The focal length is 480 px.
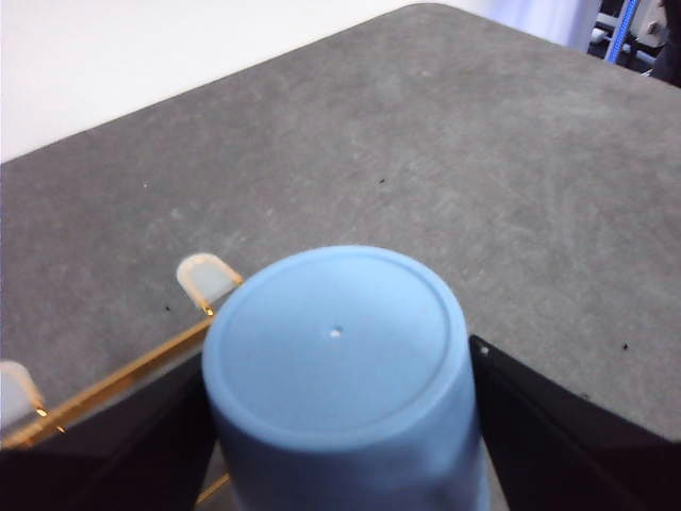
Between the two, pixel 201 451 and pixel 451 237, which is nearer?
pixel 201 451

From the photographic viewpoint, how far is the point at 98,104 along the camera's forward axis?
1.745 feet

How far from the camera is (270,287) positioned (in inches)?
4.36

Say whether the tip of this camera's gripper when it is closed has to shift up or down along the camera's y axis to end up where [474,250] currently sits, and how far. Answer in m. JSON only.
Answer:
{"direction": "up", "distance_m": 0.031}

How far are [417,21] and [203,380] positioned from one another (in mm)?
724

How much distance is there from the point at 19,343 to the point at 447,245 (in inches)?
13.19

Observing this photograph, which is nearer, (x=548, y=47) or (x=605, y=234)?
(x=605, y=234)

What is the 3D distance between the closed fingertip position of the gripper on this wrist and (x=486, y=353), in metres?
0.037

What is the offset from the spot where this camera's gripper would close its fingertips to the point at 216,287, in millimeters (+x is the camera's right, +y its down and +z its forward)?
(-54, -14, 64)

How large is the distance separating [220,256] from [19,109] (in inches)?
10.84

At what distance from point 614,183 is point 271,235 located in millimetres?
322

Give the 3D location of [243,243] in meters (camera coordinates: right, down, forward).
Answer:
(-0.091, -0.011, 0.416)

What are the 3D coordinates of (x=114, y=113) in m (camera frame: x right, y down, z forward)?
(-0.264, -0.162, 0.550)

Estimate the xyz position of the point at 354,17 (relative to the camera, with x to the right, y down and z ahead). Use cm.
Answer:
(1.0, -34.7, 70.6)

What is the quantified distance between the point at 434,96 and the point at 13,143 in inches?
17.98

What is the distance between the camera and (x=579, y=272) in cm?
38.4

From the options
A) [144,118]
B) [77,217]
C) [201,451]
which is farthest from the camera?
[144,118]

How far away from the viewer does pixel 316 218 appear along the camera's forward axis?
435 mm

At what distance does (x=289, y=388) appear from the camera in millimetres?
92

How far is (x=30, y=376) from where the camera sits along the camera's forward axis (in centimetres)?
33.4

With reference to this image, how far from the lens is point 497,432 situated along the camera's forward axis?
0.374 ft

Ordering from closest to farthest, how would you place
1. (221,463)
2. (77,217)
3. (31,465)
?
(31,465), (221,463), (77,217)

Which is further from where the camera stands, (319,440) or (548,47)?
(548,47)

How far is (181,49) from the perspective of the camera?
0.561m

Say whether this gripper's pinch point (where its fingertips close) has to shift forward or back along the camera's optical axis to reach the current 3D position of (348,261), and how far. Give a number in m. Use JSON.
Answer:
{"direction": "back", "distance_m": 0.019}

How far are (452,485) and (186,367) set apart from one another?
0.063 meters

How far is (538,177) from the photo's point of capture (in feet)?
1.525
